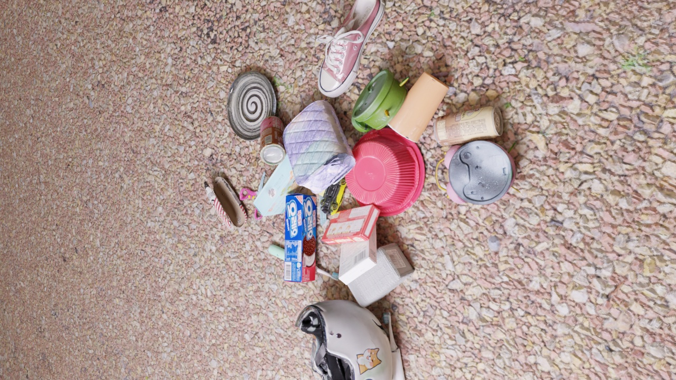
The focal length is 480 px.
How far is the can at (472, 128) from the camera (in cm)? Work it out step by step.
Edges: (433, 131), (502, 120)
Physical size ≈ 13.0 cm
Apparent size = √((502 - 433)² + (131 - 120)²) = 70 px
Distance = focal length × physical size / apparent size = 480 × 13.0 / 70 = 89.1 cm
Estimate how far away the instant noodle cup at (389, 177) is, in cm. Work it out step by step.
Edges: (385, 127), (385, 216)
Physical size ≈ 18.8 cm
Apparent size = 216 - 127 = 89 px
Distance = focal length × physical size / apparent size = 480 × 18.8 / 89 = 101.4 cm
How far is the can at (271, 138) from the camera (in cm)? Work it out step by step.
Edges: (273, 116), (273, 165)
Physical size ≈ 11.7 cm
Apparent size = 165 - 116 = 49 px
Distance = focal length × physical size / apparent size = 480 × 11.7 / 49 = 114.6 cm
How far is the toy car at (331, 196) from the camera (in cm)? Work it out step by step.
Edges: (342, 178), (330, 215)
Physical size ≈ 8.7 cm
Apparent size = √((342 - 330)² + (215 - 178)²) = 39 px
Distance = focal length × physical size / apparent size = 480 × 8.7 / 39 = 107.1 cm
